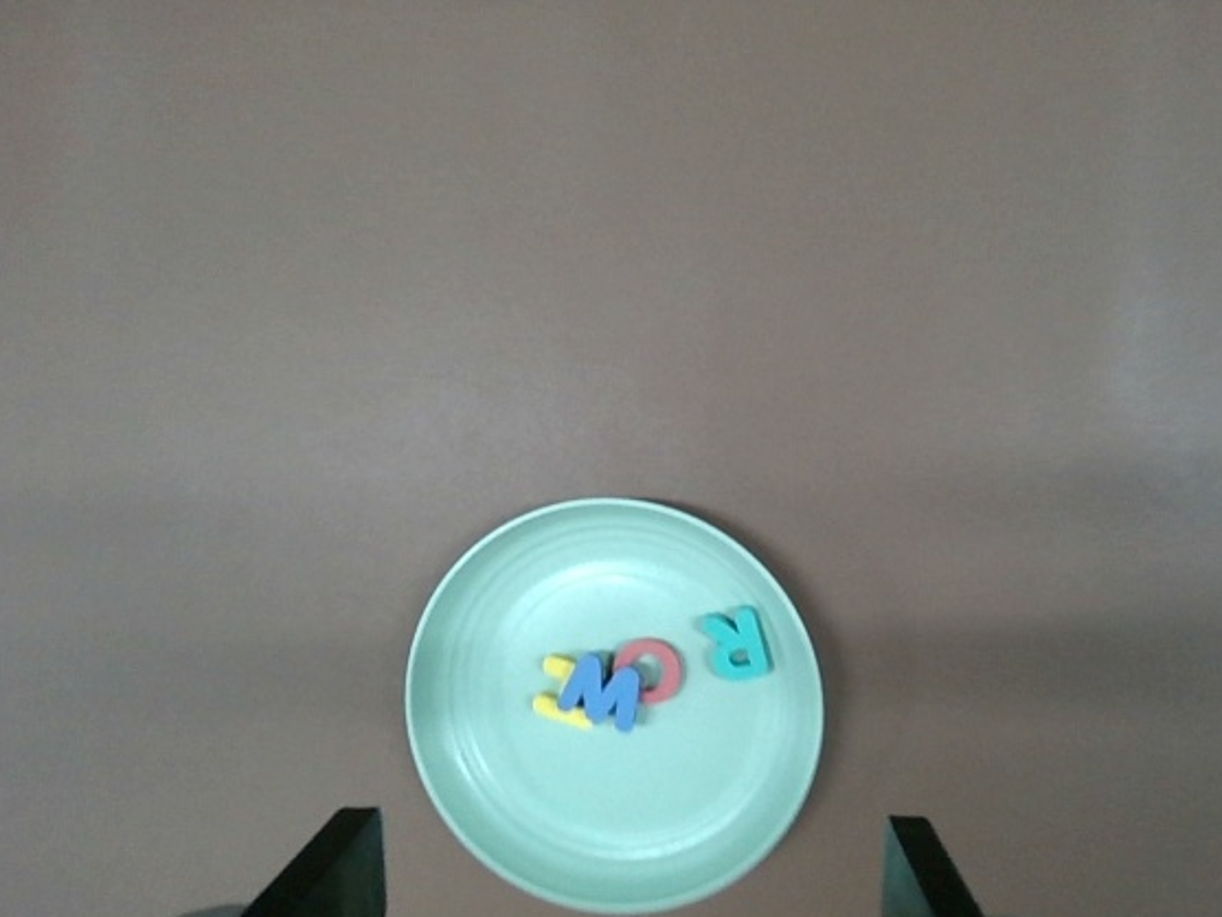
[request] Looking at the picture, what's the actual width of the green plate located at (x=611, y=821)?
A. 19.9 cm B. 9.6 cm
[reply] A.
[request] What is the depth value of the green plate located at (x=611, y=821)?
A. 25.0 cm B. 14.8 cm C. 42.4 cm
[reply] C.
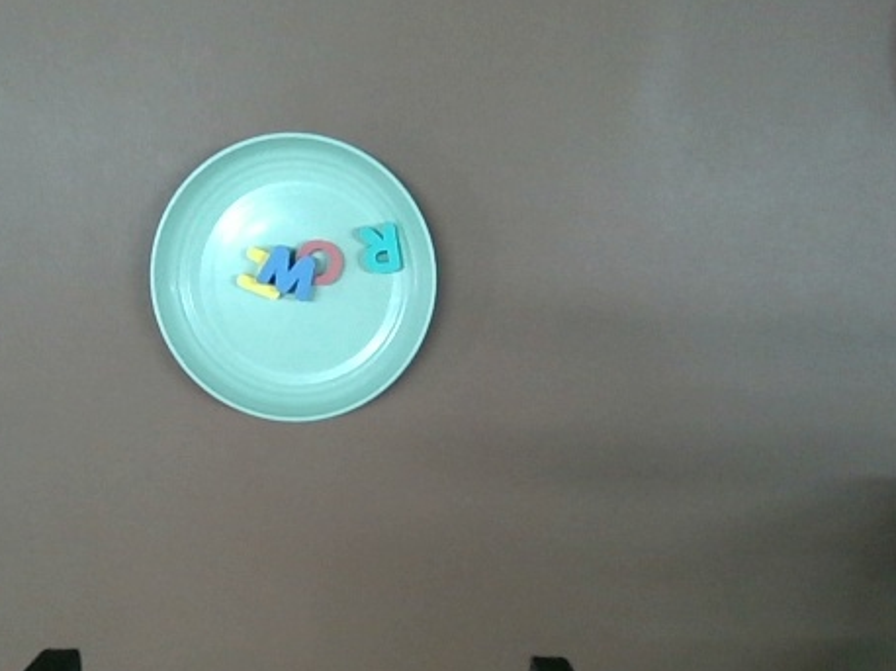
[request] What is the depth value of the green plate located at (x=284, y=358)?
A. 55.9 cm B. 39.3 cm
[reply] A.
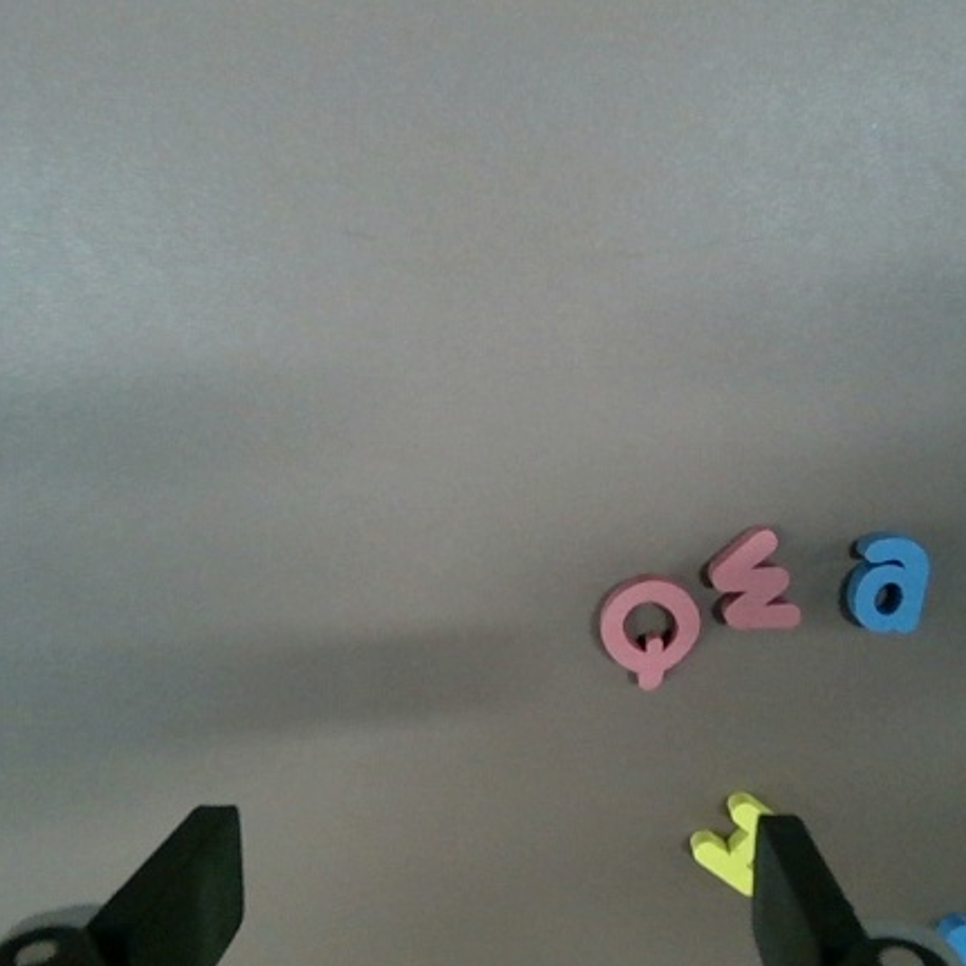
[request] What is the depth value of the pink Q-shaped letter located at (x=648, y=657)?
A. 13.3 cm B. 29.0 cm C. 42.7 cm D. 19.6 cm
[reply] B.
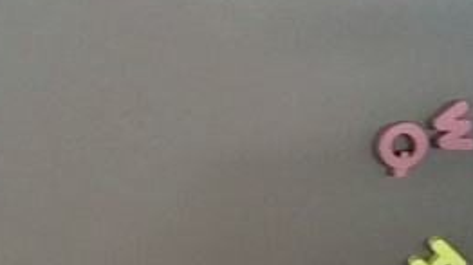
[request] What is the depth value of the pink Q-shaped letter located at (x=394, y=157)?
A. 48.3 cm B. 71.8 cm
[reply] A.
